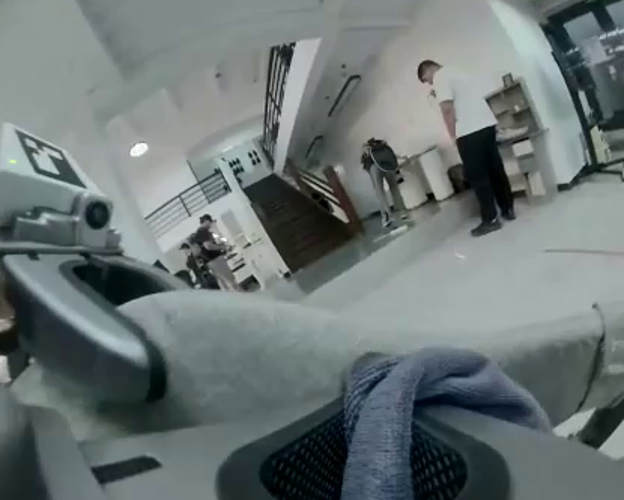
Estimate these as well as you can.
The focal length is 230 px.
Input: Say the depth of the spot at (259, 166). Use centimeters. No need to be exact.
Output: About 940 centimeters.
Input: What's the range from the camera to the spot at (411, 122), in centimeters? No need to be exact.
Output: About 314 centimeters.
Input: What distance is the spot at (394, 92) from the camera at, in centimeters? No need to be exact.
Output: About 312 centimeters.
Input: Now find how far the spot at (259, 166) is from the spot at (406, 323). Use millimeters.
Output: About 9404 millimeters.
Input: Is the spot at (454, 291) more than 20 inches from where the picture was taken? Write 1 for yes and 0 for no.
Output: 1
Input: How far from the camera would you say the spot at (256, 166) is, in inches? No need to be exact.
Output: About 370 inches.
